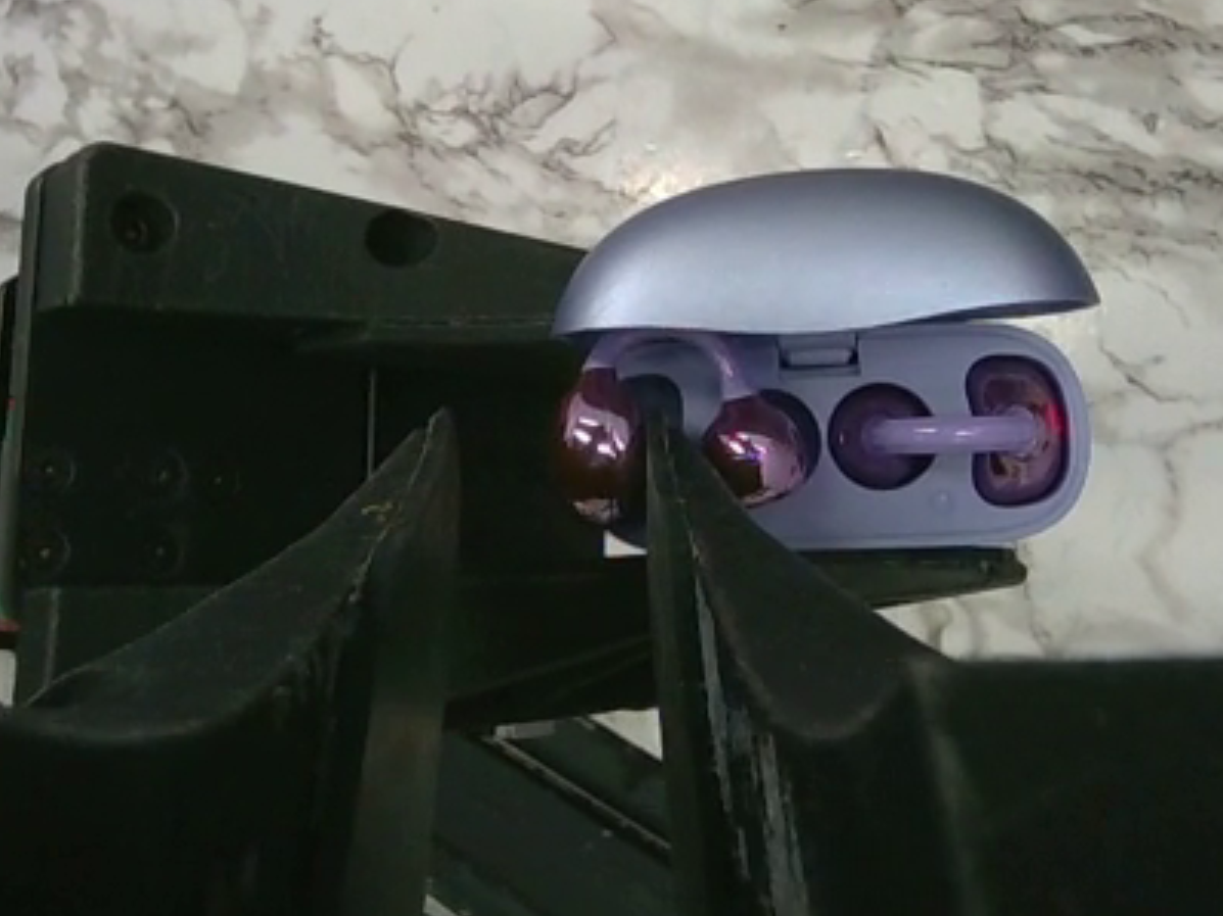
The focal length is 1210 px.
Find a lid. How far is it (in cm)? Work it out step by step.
Location: (859, 246)
Opposite edges: (579, 268), (1059, 234)
Span in pixels = √((1059 - 579)² + (268 - 234)²) = 481 px
Real span ≈ 5.3 cm
Depth = focal length × real span / span in pixels = 1210 × 5.3 / 481 = 13.3 cm
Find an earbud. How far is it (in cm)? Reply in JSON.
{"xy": [758, 448], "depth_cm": 14.3}
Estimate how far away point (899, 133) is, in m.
0.440
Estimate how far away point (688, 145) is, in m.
0.476
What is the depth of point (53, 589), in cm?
13.6
